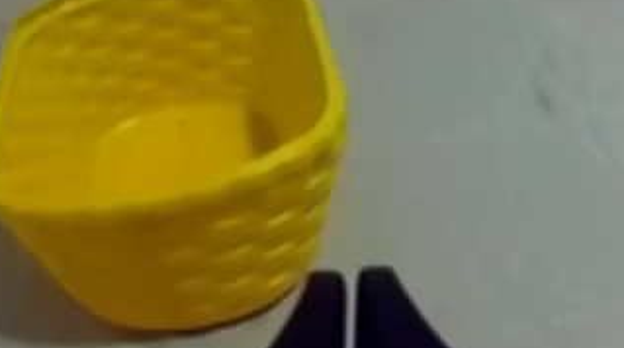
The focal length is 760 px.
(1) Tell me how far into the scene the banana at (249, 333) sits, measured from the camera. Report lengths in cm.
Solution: No banana in view.
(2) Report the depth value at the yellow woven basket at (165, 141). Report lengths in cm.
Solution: Around 53.5 centimeters.
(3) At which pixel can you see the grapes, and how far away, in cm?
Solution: Not visible.
